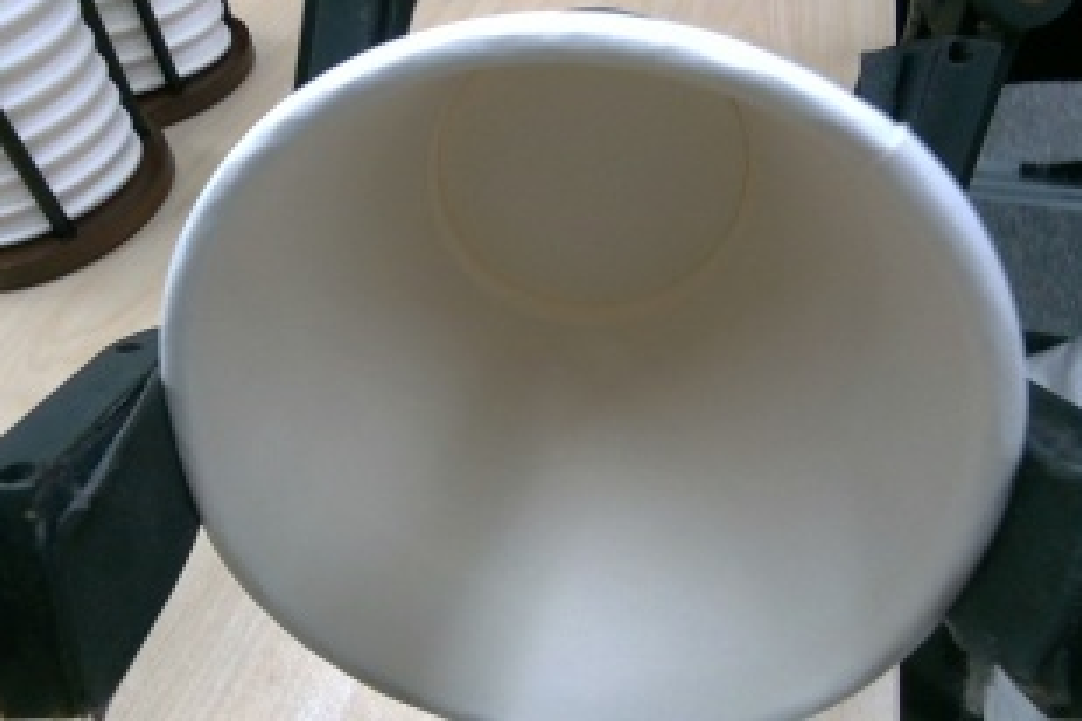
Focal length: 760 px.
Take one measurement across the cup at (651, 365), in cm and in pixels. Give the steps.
Actual size ≈ 7.6 cm
Opposite edges: (162, 365), (1020, 365)
Size in pixels = 1020 - 162 = 858 px
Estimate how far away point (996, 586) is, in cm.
6.6
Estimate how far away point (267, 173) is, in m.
0.066
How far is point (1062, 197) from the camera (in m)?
1.165
